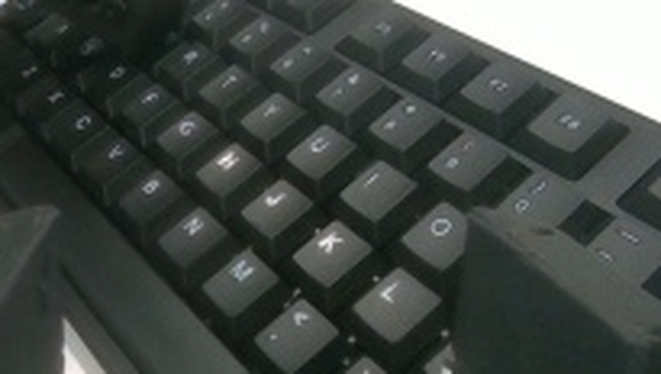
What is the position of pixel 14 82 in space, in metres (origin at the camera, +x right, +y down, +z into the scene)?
(-0.103, -0.035, 0.216)

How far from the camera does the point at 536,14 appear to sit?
0.23 meters

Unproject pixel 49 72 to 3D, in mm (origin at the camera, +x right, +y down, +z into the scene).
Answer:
(-91, -38, 218)

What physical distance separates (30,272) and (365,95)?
0.397 ft

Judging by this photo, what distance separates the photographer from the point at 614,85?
0.21 m

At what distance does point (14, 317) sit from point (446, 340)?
93mm

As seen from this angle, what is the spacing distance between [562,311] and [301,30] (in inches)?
5.83

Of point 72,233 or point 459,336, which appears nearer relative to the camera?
point 459,336

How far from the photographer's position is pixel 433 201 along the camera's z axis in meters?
0.17

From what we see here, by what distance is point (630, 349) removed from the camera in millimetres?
72

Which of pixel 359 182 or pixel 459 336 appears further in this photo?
pixel 359 182

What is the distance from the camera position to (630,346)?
7.2cm

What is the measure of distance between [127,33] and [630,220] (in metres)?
0.14

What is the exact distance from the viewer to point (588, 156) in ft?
0.55

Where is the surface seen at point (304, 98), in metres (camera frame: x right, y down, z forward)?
(-0.008, -0.024, 0.194)

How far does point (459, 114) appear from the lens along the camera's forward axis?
0.18 m

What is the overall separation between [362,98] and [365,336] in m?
0.07

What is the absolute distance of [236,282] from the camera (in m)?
0.16

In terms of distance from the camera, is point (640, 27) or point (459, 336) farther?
point (640, 27)

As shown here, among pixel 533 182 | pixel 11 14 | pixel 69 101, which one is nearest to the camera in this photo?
pixel 533 182

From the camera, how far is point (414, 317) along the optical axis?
145mm

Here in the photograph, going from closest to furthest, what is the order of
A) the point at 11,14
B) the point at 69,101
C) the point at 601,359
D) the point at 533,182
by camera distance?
the point at 601,359 → the point at 533,182 → the point at 69,101 → the point at 11,14

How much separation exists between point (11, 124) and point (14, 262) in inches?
5.76
